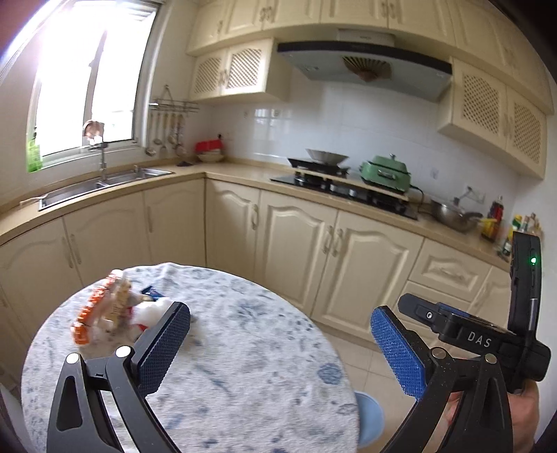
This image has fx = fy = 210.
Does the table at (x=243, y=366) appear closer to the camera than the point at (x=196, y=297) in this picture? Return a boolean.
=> True
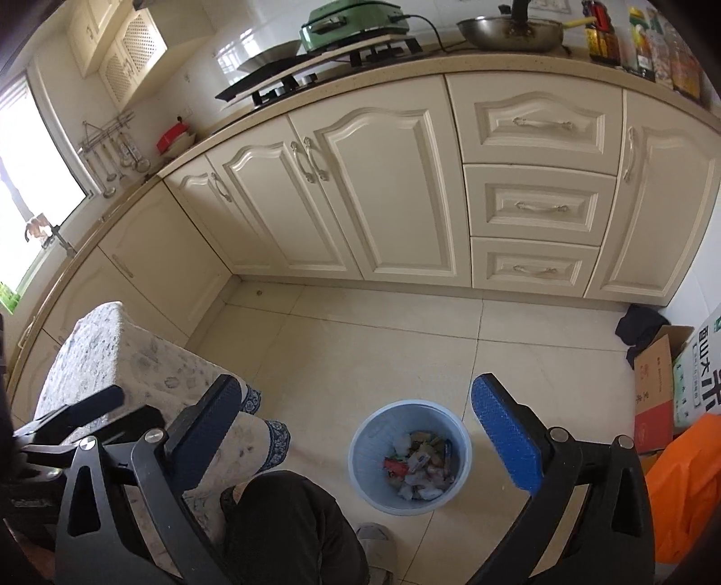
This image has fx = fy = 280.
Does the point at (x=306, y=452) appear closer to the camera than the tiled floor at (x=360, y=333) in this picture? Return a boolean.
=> True
